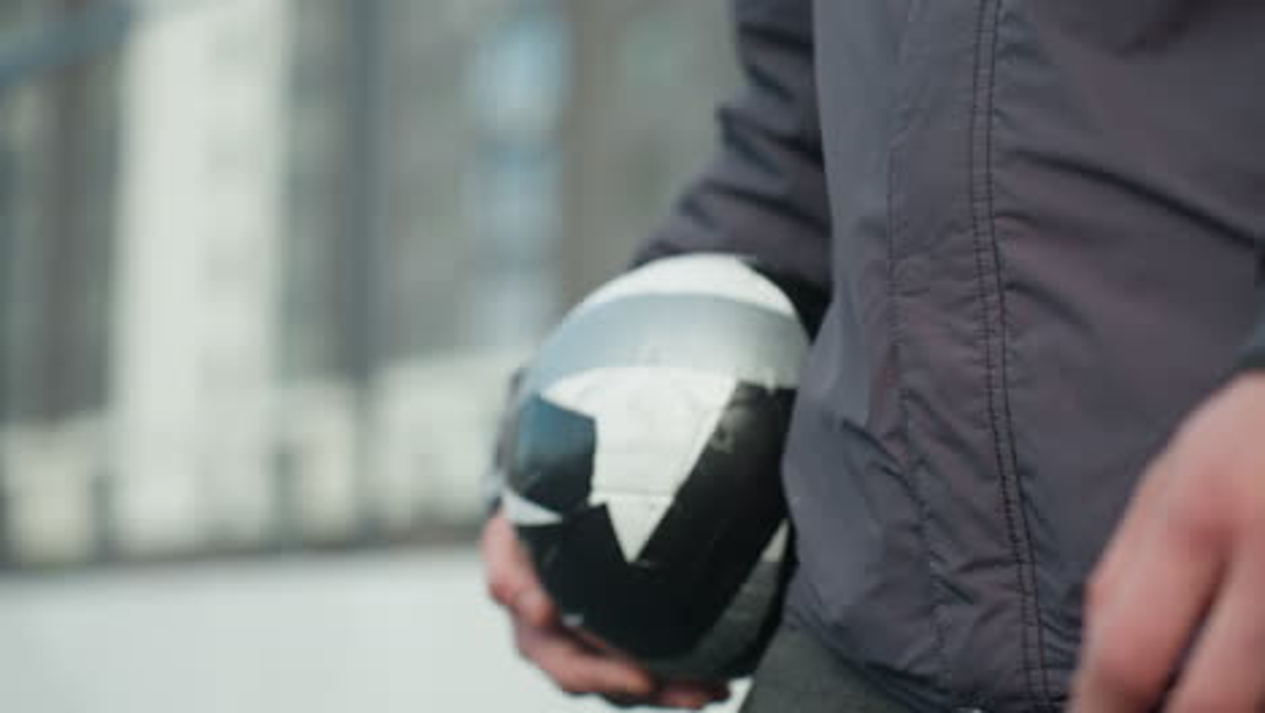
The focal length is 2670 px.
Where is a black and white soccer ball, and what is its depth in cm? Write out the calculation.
Position in the image: (666, 460)
Endpoints: (650, 665), (677, 260)
Apparent size = √((677 − 650)² + (665 − 260)²) = 406 px
Physical size ≈ 21.5 cm
Distance = focal length × physical size ÷ apparent size = 2670 × 21.5 ÷ 406 = 141.4 cm
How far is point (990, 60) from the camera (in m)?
1.11
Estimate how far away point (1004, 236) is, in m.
1.11
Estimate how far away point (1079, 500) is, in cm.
108.4
